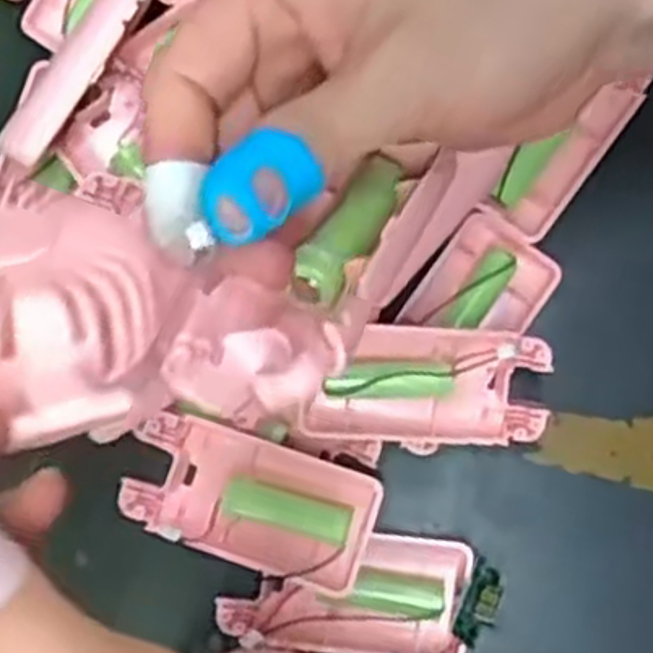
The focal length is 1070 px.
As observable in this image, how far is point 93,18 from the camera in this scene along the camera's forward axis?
41.3 cm

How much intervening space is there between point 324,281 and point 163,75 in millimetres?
61

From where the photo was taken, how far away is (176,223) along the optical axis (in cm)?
23.4

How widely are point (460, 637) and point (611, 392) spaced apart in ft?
0.370

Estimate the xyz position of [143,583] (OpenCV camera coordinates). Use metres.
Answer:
(-0.073, 0.103, 0.450)

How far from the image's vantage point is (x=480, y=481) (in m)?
0.434

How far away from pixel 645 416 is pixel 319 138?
24.3 cm

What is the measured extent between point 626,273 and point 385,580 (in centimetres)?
15.4

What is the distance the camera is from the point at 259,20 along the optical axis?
0.797 ft

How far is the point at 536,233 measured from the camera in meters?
0.430

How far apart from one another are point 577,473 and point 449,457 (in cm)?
5.2

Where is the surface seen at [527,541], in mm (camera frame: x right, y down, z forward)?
(81, 86, 433)

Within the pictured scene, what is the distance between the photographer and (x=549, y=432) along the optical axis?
43.1cm

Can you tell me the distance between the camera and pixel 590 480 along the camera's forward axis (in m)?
0.429

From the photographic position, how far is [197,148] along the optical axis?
0.244 m

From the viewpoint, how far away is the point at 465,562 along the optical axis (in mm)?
416

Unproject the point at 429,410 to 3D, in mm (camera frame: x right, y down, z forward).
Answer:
(41, 32, 419)

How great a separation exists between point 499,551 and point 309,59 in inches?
9.85
